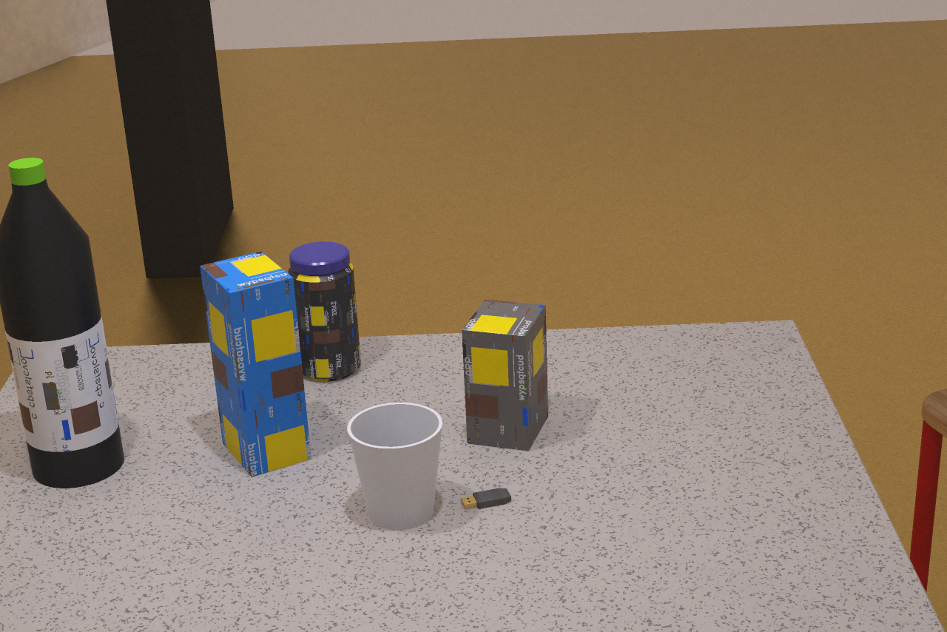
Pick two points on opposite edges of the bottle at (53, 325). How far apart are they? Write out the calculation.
Physical size ≈ 31.7 cm
Endpoints: (26, 158), (79, 486)
Apparent size = √((79 − 26)² + (486 − 158)²) = 332 px
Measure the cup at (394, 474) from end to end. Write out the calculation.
Physical size ≈ 11.5 cm
Endpoints: (394, 402), (394, 529)
Apparent size = 529 − 402 = 127 px
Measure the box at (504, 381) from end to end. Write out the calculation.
Physical size ≈ 14.3 cm
Endpoints: (503, 301), (506, 448)
Apparent size = √((506 − 503)² + (448 − 301)²) = 147 px
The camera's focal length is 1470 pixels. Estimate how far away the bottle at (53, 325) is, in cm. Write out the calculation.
Depth = focal length × physical size / apparent size = 1470 × 31.7 / 332 = 140.4 cm
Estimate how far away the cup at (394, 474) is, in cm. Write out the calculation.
Depth = focal length × physical size / apparent size = 1470 × 11.5 / 127 = 133.1 cm
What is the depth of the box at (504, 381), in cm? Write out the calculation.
Depth = focal length × physical size / apparent size = 1470 × 14.3 / 147 = 143.0 cm
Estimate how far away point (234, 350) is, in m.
1.357
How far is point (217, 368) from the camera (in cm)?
142.0
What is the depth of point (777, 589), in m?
1.208
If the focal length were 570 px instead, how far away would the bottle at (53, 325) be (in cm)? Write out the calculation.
Depth = focal length × physical size / apparent size = 570 × 31.7 / 332 = 54.4 cm
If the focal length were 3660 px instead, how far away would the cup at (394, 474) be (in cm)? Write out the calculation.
Depth = focal length × physical size / apparent size = 3660 × 11.5 / 127 = 331.4 cm
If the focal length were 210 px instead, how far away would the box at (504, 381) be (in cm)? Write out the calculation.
Depth = focal length × physical size / apparent size = 210 × 14.3 / 147 = 20.4 cm
